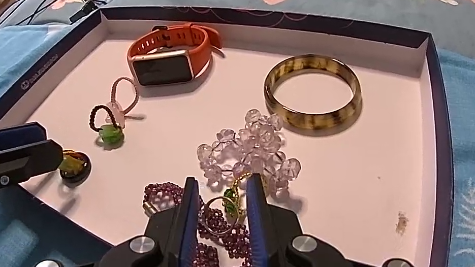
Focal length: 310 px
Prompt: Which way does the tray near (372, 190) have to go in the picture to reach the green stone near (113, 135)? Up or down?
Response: up

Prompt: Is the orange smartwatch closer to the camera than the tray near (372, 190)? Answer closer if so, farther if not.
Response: farther

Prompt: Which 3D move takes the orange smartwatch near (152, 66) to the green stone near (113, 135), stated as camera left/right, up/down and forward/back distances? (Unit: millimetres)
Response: left: 21 mm, then down: 47 mm, then back: 25 mm

